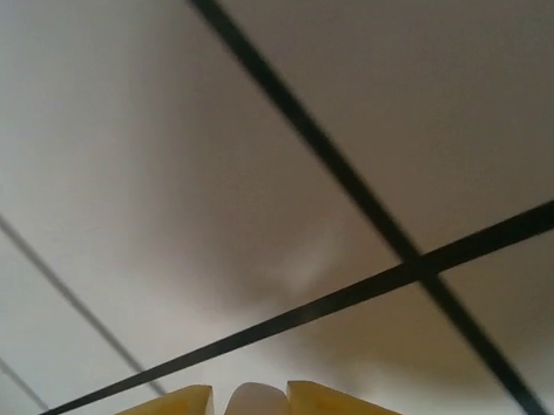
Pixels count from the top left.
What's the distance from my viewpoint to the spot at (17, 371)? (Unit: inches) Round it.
8
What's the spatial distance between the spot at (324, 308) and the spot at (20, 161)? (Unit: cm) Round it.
8
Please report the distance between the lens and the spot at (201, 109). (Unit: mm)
80
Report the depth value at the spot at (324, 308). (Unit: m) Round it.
0.09
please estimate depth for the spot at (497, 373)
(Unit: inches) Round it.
3
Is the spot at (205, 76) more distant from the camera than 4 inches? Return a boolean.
false
